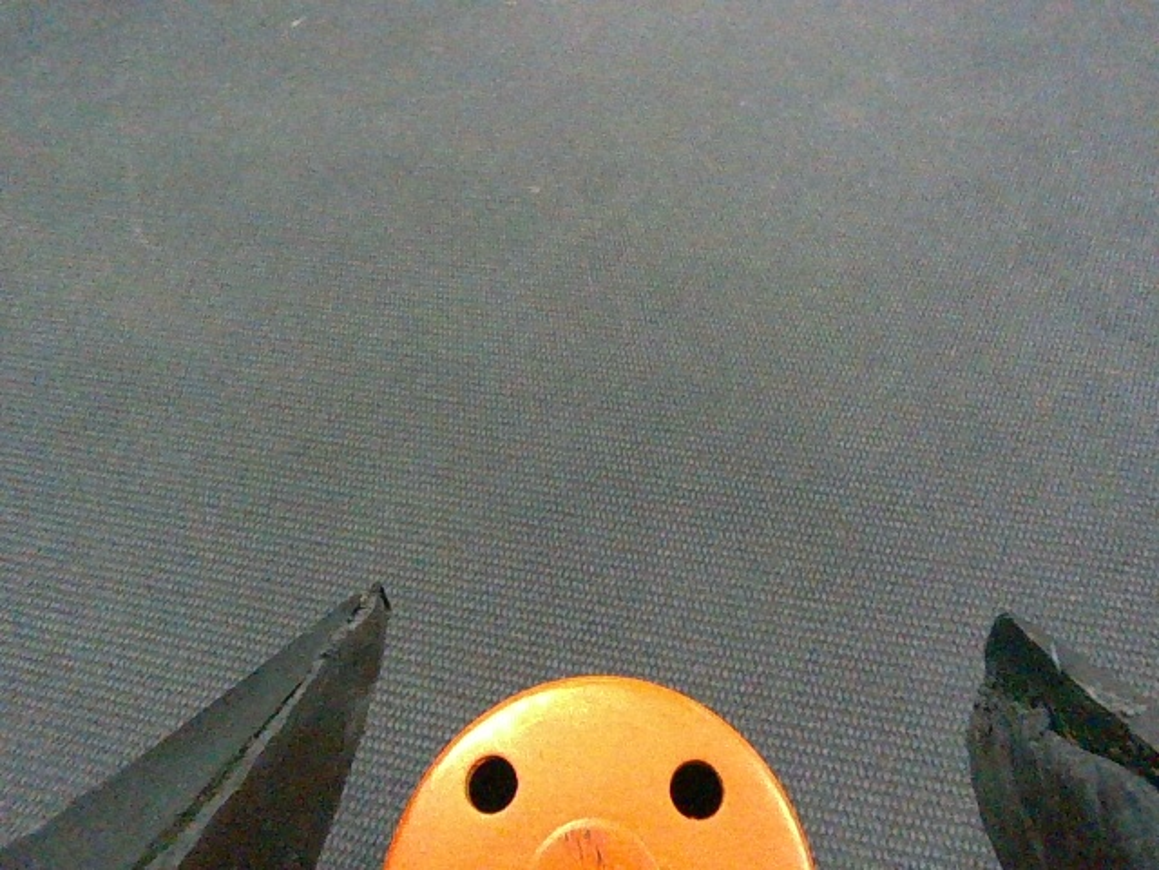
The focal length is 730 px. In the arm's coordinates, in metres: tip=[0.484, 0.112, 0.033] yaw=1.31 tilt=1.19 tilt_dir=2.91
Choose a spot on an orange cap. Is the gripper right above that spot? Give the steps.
Orange cap: pixel (594, 776)
Going straight down, the gripper lands at: (656, 748)
Error right in the image ≈ -0.008 m
Error up in the image ≈ -0.024 m
Image right, in the arm's axes = (cos(yaw), sin(yaw)) = (cos(1.31), sin(1.31)) = (0.258, 0.966)
Image up, in the arm's axes = (-sin(yaw), cos(yaw)) = (-0.966, 0.258)
Move = error right · image right + error up · image up = -0.008 · (0.258, 0.966) + (-0.024) · (-0.966, 0.258) = (0.021, -0.014) m
Goal = tip + move = (0.484, 0.112) + (0.021, -0.014) = (0.505, 0.098) m
Length of the move = √(0.021² + (-0.014)²) = 0.025 m
Lined up (within 0.02 m)? 0.025 ≥ 0.02, so no
